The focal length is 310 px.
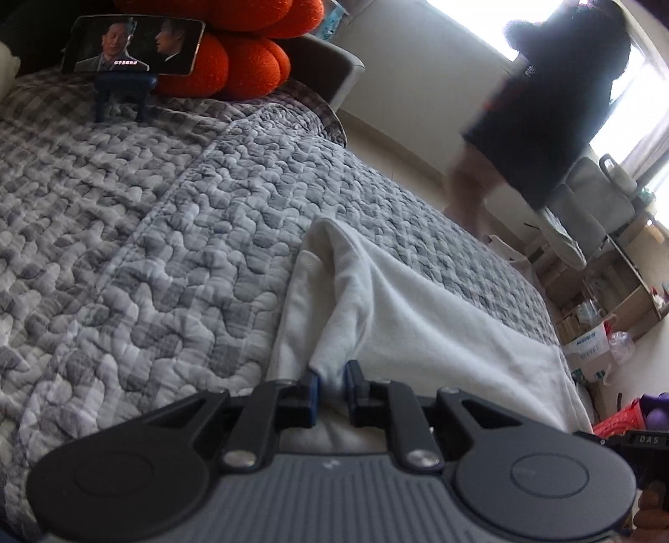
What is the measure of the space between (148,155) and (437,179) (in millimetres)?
2170

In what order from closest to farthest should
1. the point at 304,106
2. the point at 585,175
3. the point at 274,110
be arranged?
the point at 274,110 → the point at 304,106 → the point at 585,175

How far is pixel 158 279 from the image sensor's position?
0.166m

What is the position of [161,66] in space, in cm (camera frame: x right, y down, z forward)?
(-19.1, -25.8, 24.2)

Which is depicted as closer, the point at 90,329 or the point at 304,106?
the point at 90,329

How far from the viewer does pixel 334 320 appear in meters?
0.162

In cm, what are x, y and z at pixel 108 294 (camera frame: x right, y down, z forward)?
(-12.6, 0.0, 14.5)

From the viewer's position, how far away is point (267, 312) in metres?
0.187

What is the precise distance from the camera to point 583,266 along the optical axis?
1.272 m

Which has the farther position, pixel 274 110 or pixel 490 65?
pixel 490 65

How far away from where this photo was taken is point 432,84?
163.8cm

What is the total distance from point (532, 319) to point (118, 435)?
517mm

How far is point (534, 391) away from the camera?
0.761 ft

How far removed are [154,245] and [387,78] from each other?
2.105 m

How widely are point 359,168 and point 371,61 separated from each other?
181.6 centimetres

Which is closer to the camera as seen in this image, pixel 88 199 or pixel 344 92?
pixel 88 199

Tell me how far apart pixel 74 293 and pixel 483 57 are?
233.0 centimetres

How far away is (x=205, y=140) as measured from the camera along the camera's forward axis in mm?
288

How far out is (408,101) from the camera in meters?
1.755

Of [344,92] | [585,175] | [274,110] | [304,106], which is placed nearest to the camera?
[274,110]

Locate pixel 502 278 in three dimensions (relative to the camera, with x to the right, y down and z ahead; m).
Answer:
(0.272, -0.026, 0.443)

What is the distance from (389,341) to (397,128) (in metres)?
2.123

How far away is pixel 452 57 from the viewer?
148.1 centimetres
